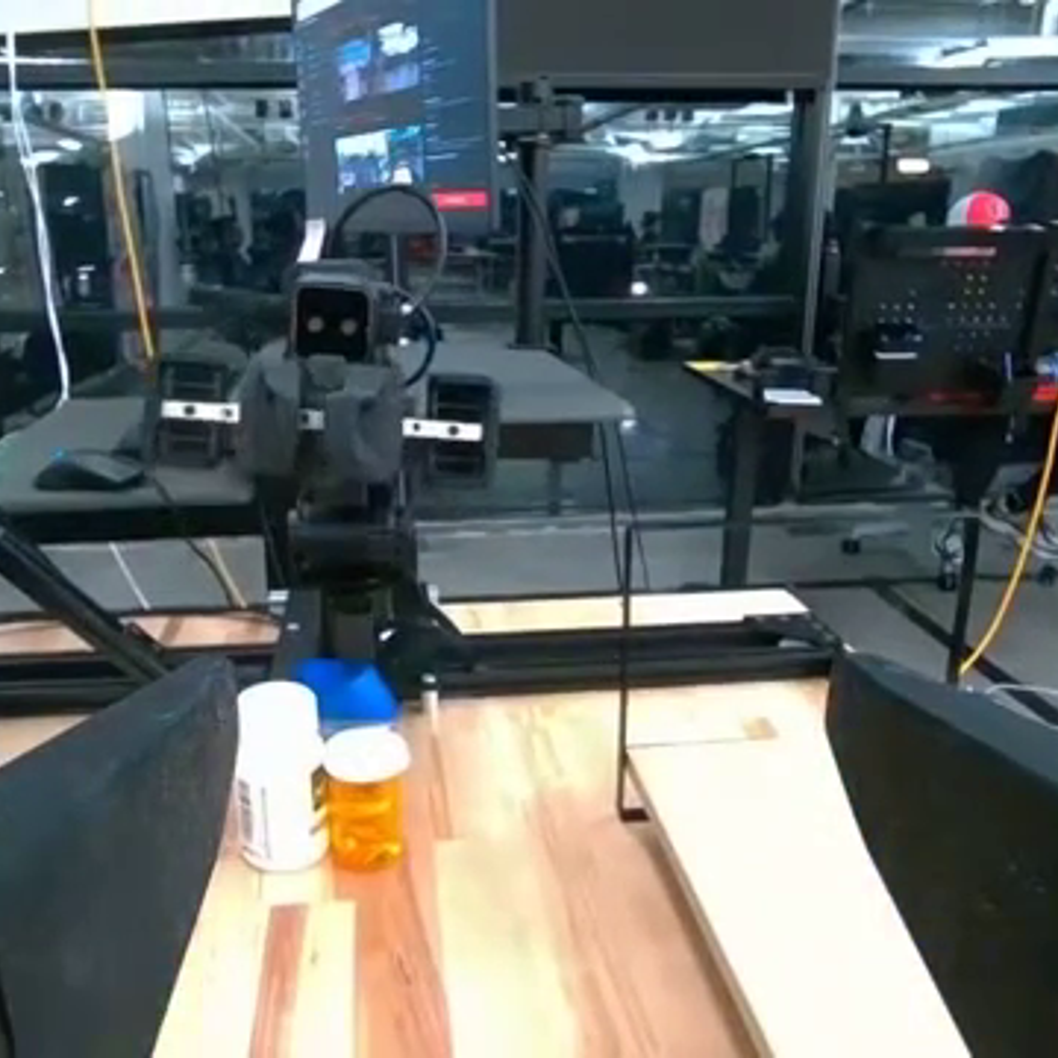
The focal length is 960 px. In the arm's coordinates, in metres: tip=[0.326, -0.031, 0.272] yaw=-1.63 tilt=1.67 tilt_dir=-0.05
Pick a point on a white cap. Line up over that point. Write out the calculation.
White cap: pixel (368, 753)
Spot straight below the gripper: below the image
Error right in the image ≈ -0.058 m
Error up in the image ≈ 0.364 m
Image right, in the arm's axes = (cos(yaw), sin(yaw)) = (cos(-1.63), sin(-1.63)) = (-0.059, -0.998)
Image up, in the arm's axes = (-sin(yaw), cos(yaw)) = (0.998, -0.059)
Move = error right × image right + error up × image up = -0.058 × (-0.059, -0.998) + 0.364 × (0.998, -0.059) = (0.367, 0.036) m
New position = tip + move = (0.326, -0.031) + (0.367, 0.036) = (0.693, 0.005) m
Distance to move = √(0.367² + 0.036²) = 0.369 m
Already lined up (within 0.02 m)? 0.369 ≥ 0.02, so no
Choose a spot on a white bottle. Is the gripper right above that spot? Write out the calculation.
White bottle: pixel (277, 750)
Spot straight below the gripper: below the image
Error right in the image ≈ -0.105 m
Error up in the image ≈ 0.355 m
Image right, in the arm's axes = (cos(yaw), sin(yaw)) = (cos(-1.63), sin(-1.63)) = (-0.059, -0.998)
Image up, in the arm's axes = (-sin(yaw), cos(yaw)) = (0.998, -0.059)
Move = error right × image right + error up × image up = -0.105 × (-0.059, -0.998) + 0.355 × (0.998, -0.059) = (0.360, 0.084) m
New position = tip + move = (0.326, -0.031) + (0.360, 0.084) = (0.686, 0.053) m
Distance to move = √(0.360² + 0.084²) = 0.370 m
Lined up (within 0.02 m)? 0.370 ≥ 0.02, so no
